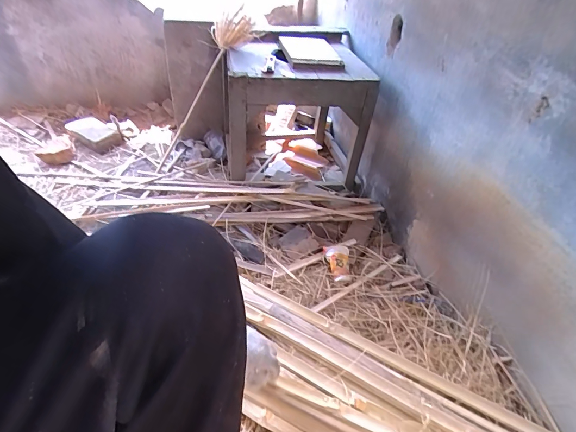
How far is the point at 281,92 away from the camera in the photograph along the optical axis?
99.4 cm

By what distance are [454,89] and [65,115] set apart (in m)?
1.877

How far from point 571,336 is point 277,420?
0.509m

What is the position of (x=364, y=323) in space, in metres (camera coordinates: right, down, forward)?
(0.185, 0.258, 0.810)

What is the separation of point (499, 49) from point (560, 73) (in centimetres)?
13.6

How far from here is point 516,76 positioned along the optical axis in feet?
1.906

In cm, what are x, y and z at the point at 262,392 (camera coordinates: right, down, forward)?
(-4.7, 31.8, 60.7)

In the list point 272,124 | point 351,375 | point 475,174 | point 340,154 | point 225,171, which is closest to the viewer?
point 351,375

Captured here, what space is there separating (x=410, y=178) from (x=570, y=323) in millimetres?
504

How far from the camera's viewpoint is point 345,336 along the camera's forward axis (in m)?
0.736

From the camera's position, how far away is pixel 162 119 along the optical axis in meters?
1.864

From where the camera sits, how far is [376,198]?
3.814ft

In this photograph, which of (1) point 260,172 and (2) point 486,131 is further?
(1) point 260,172

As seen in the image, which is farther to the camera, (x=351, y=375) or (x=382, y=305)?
(x=382, y=305)

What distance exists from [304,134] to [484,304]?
1.134 metres

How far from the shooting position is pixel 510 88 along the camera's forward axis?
0.593 m

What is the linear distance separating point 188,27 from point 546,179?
1.302 metres

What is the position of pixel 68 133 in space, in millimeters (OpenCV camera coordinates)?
(-1003, -377, 1538)

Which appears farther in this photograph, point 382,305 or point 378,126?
point 378,126

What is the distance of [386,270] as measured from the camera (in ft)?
3.127

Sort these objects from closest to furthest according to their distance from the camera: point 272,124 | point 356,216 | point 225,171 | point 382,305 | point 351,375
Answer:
point 351,375 → point 382,305 → point 356,216 → point 225,171 → point 272,124

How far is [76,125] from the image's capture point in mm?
1594

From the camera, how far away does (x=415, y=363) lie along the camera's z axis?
69.4cm
